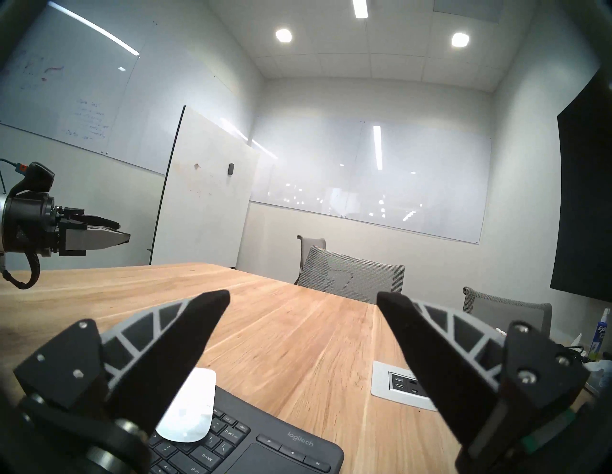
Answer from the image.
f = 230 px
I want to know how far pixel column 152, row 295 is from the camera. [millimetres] About 532 millimetres.
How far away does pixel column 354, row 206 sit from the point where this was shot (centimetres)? The camera is 280.0 centimetres from pixel column 354, row 206.
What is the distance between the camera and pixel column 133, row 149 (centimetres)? Approximately 177.8 centimetres.
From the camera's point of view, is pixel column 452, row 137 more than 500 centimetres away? no
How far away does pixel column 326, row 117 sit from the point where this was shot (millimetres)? 2995 millimetres, roughly.
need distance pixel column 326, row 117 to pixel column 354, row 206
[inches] I get 49.6 inches.
